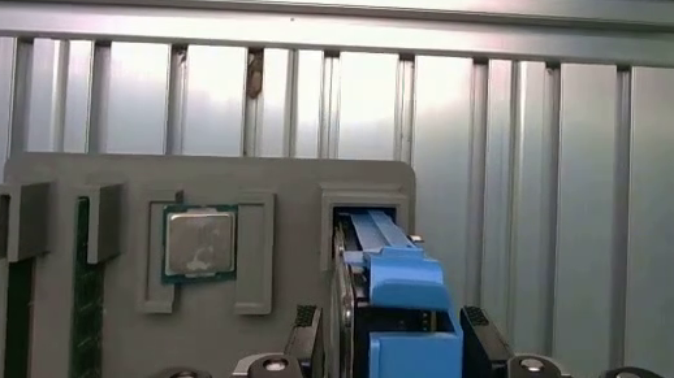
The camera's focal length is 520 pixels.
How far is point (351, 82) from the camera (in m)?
0.274
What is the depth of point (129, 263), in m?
0.254
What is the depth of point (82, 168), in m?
0.257
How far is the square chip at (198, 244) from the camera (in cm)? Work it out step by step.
Real span ≈ 3.6 cm
Endpoints: (198, 280), (200, 206)
Span in pixels = √((200 − 198)² + (280 − 206)²) = 74 px
Depth = focal length × real span / span in pixels = 520 × 3.6 / 74 = 25.3 cm
